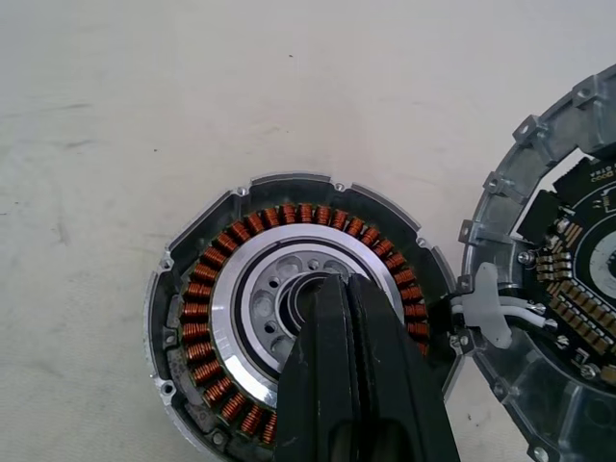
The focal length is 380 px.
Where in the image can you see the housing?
[297,317]

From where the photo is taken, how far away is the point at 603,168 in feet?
0.28

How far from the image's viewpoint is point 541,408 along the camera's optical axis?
0.271ft

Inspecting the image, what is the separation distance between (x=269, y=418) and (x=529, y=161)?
0.315 feet

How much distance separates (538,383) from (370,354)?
1.83 inches

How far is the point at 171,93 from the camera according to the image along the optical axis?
0.17m

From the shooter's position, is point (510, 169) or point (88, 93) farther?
point (88, 93)

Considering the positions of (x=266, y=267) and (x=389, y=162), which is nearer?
(x=266, y=267)

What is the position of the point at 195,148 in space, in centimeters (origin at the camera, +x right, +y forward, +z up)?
(-4.6, 16.1, 3.4)

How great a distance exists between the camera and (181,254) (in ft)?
0.36

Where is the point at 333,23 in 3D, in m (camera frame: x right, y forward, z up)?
(0.018, 0.227, 0.124)

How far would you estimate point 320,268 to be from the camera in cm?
11.6

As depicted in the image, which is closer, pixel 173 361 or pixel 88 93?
pixel 173 361

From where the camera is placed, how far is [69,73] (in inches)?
6.63

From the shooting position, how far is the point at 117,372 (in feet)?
0.37

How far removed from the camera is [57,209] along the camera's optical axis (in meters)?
0.14

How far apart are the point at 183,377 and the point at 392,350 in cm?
6.3

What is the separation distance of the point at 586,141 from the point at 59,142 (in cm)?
17.6
